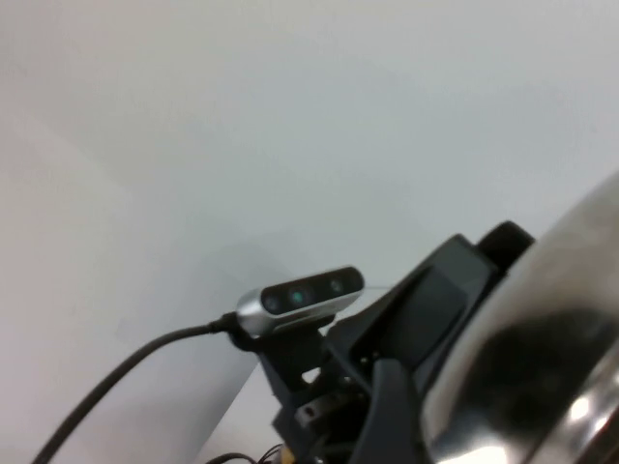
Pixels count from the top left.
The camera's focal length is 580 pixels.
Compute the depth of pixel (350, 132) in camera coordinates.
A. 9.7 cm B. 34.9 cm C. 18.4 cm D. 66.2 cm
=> D
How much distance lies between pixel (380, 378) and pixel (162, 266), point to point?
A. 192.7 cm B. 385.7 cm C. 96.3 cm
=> C
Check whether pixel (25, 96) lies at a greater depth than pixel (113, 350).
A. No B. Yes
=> A
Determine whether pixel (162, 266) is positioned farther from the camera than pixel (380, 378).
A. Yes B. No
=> A
